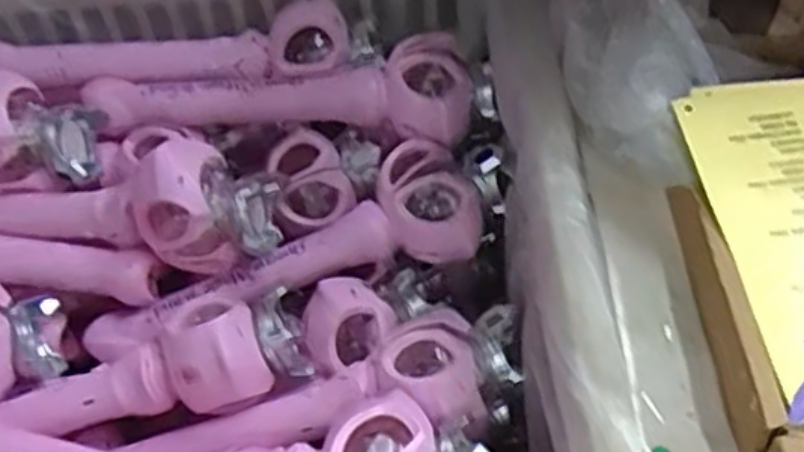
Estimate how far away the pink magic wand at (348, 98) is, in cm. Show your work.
Edge pixels: (82, 90), (473, 90)
True size ~ 33.5 cm
Size in the image = 473 - 82 = 391 px
Focal length ~ 900 px
Depth = focal length * true size / size in the image = 900 * 33.5 / 391 = 77.1 cm
